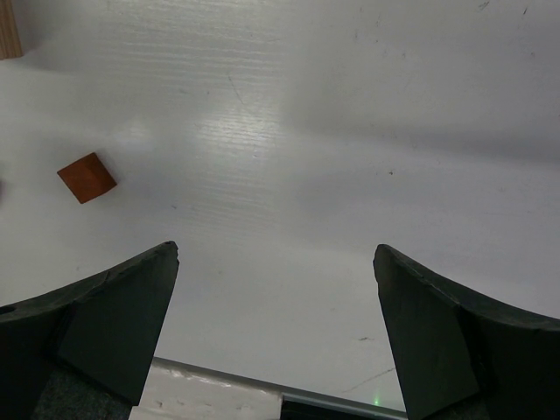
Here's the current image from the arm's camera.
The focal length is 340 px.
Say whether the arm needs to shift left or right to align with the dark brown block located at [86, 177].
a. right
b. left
b
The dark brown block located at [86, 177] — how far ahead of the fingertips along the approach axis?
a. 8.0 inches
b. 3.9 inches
b
